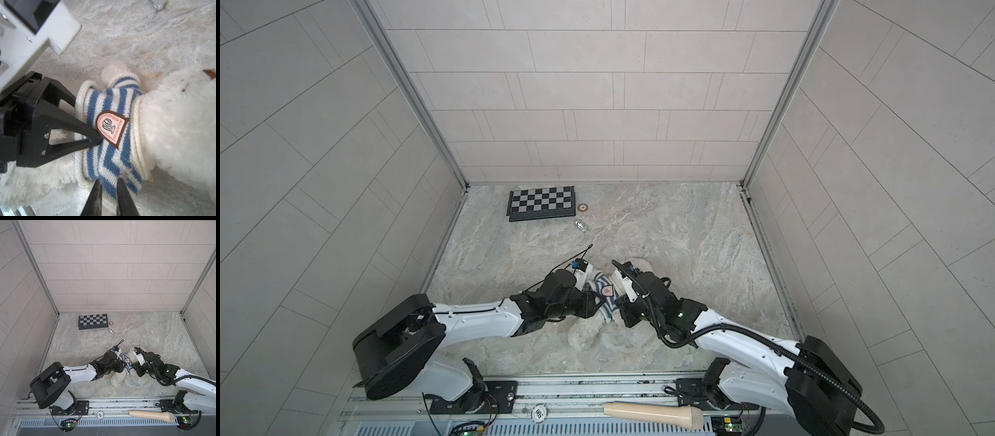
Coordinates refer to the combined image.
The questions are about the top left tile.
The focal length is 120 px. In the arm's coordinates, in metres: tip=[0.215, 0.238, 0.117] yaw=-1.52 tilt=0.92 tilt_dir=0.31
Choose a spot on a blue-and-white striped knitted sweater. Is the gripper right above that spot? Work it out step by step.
Blue-and-white striped knitted sweater: at (114, 104)
Where the gripper would land: (114, 182)
Offset right in the picture ≈ 0.006 m
Offset up in the picture ≈ 0.073 m
Picture right, in the arm's axes = (cos(yaw), sin(yaw)) = (cos(-1.52), sin(-1.52)) = (0.051, -0.999)
Picture up, in the arm's axes = (-sin(yaw), cos(yaw)) = (0.999, 0.051)
Move = offset right × picture right + offset up × picture up = 0.006 × (0.051, -0.999) + 0.073 × (0.999, 0.051) = (0.073, -0.002) m
Goal = tip + move = (0.215, 0.238) + (0.073, -0.002) = (0.288, 0.236) m
Length of the move = √(0.073² + (-0.002)²) = 0.073 m
Lined up (within 0.02 m)? 0.073 ≥ 0.02, so no
